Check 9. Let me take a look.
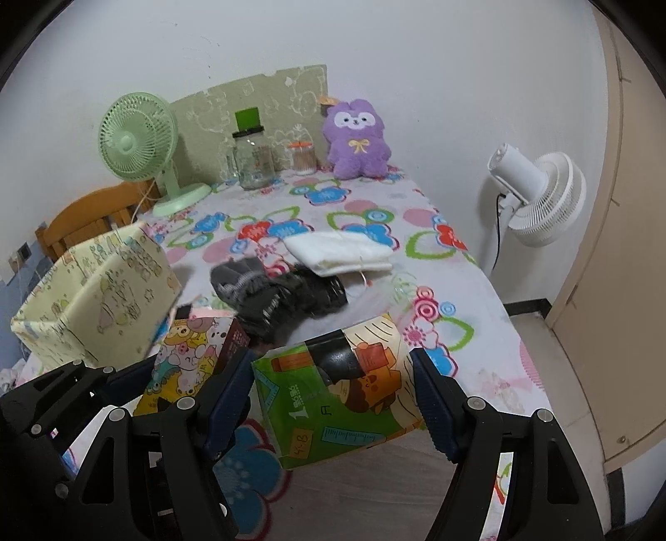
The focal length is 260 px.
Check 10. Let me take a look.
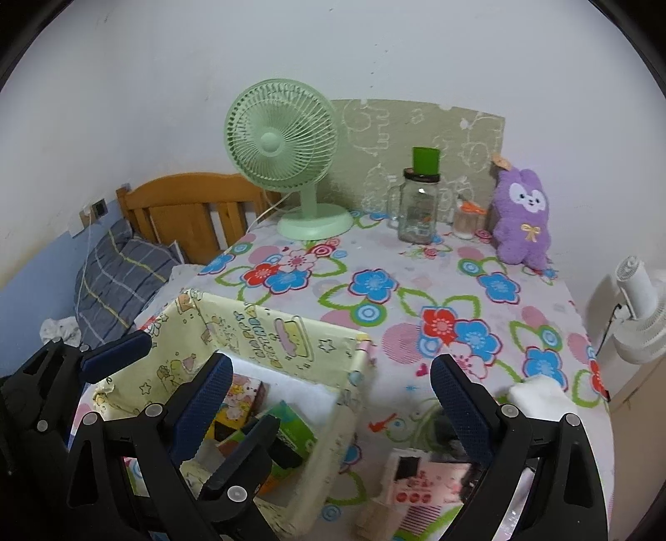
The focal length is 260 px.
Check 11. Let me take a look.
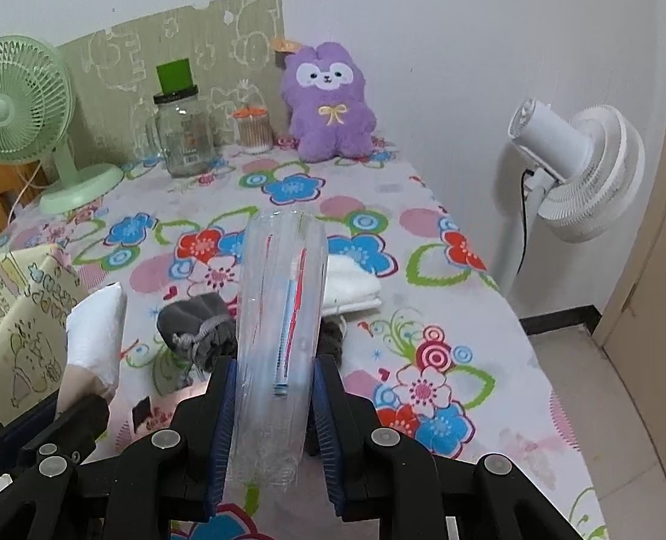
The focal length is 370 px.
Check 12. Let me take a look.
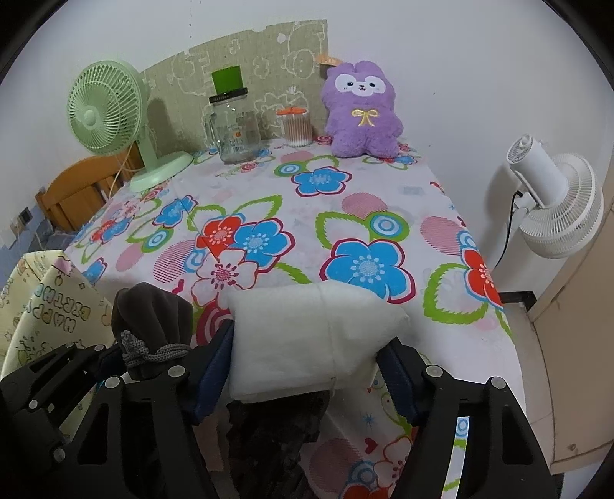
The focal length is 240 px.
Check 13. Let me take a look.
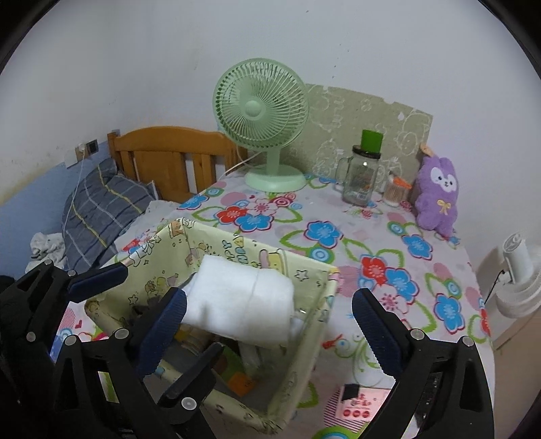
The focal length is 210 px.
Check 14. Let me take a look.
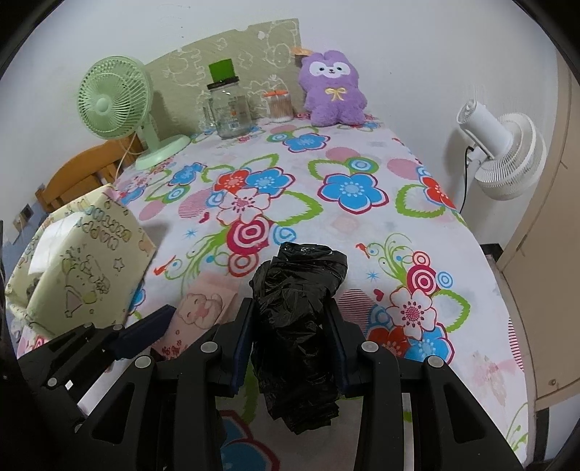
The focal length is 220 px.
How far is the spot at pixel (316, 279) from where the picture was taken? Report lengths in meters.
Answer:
0.113
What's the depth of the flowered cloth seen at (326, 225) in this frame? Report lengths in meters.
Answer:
0.214
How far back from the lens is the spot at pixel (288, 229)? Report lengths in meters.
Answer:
0.218
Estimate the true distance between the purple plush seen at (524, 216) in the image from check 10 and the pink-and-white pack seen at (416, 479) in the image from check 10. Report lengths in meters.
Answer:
0.480
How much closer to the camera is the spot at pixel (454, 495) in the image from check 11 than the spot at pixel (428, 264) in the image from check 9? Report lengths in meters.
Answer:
0.202
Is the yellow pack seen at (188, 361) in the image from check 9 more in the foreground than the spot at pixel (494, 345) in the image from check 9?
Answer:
Yep
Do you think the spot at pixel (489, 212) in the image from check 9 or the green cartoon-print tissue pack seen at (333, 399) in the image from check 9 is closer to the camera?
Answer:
green cartoon-print tissue pack seen at (333, 399) in the image from check 9
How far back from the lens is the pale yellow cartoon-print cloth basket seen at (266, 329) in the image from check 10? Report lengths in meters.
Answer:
0.221
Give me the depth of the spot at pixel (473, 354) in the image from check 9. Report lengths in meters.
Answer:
0.177
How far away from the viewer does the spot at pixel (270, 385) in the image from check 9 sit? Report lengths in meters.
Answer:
0.105
